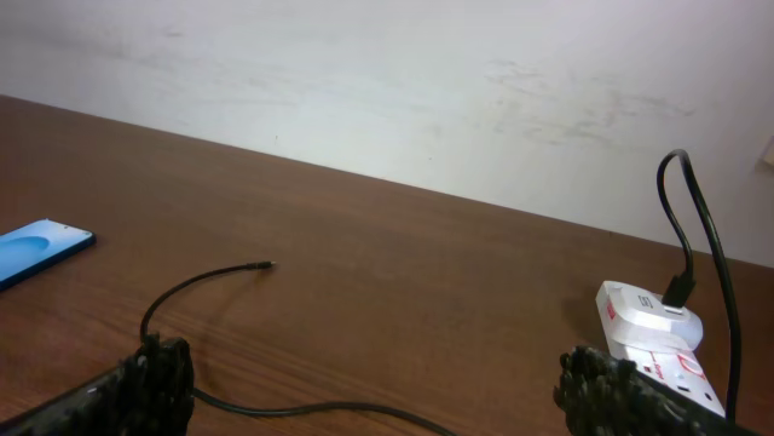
How far the fingers are from the phone?
a: 8.7 inches
b: 17.5 inches
c: 4.4 inches
d: 34.9 inches
Answer:
b
